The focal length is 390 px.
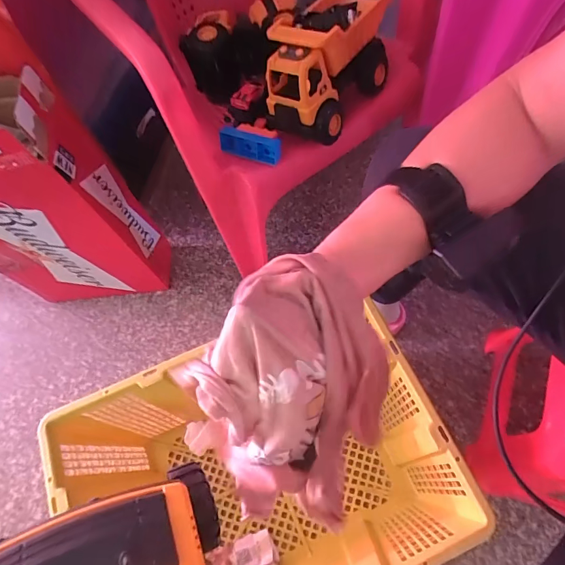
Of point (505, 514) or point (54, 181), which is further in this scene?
point (505, 514)

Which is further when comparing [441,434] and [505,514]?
[505,514]

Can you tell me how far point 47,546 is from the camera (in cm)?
17.9

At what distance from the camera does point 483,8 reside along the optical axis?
1.703 ft

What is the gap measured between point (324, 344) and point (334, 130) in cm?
43.4

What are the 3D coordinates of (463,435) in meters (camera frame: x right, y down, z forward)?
(0.341, 0.289, 0.698)

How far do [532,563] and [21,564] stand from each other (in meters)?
0.778

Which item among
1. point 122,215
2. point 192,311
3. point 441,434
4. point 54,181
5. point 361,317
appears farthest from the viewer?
point 192,311

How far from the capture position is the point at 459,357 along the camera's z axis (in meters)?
0.763

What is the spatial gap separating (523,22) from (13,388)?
1091 millimetres

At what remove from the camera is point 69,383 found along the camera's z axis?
83.5cm

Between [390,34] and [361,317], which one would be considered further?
[390,34]

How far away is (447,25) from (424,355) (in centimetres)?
56.0

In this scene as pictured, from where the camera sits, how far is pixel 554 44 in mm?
272

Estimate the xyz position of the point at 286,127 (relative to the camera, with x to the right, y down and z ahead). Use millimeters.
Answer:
(8, -229, 590)

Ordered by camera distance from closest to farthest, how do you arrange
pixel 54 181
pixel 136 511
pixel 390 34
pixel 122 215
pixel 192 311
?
pixel 136 511 < pixel 54 181 < pixel 390 34 < pixel 122 215 < pixel 192 311

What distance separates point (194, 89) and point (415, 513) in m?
0.786

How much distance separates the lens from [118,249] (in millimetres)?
740

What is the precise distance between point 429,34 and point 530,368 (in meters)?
0.640

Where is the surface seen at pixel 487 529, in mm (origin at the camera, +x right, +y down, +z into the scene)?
(237, 285, 421)

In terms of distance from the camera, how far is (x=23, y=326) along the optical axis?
90.6 centimetres

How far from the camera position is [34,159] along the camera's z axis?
51.4 cm

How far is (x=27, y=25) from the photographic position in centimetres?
66.3
